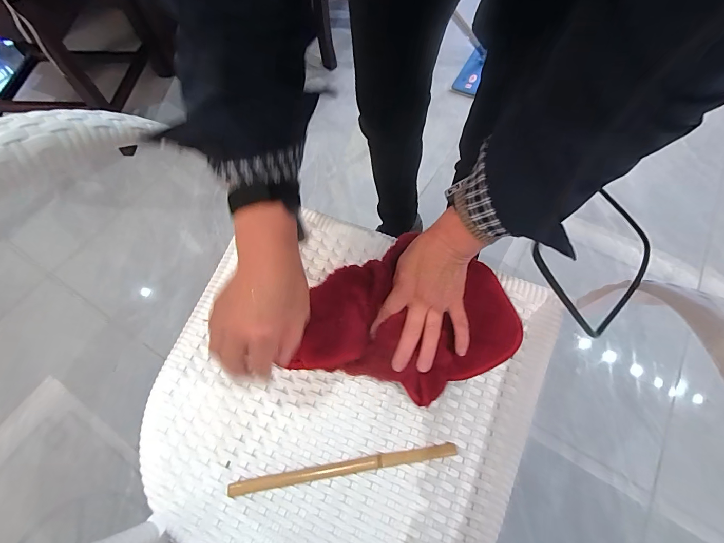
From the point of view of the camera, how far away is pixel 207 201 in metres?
1.12

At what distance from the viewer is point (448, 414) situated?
1.362ft

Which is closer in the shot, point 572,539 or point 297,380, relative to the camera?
point 297,380

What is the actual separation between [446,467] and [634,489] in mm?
601

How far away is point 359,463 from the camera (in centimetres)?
39.8

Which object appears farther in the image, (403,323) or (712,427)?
(712,427)

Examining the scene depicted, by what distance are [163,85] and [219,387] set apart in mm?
1417

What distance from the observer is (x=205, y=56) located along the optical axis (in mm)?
279

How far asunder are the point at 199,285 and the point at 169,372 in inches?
23.10

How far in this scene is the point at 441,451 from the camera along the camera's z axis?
1.302 ft

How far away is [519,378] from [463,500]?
0.14 meters

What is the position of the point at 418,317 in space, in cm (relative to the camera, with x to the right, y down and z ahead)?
(6.3, 5.2, 40.2)

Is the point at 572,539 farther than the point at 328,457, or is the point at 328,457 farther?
the point at 572,539

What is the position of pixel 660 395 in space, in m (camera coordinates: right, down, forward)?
(0.662, 0.276, 0.797)

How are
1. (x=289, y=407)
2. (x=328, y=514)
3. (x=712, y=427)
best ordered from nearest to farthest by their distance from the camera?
(x=328, y=514) → (x=289, y=407) → (x=712, y=427)

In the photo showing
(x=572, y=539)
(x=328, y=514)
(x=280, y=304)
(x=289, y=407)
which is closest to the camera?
(x=280, y=304)

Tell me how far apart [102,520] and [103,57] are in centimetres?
130.1

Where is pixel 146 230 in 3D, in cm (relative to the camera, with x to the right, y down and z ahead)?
(-63.8, -12.2, 106.2)

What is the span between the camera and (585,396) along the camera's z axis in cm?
80.1

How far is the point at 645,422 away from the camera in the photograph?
0.78 metres

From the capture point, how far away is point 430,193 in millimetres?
1174

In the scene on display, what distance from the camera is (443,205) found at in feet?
3.85

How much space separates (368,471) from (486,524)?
12.9 cm
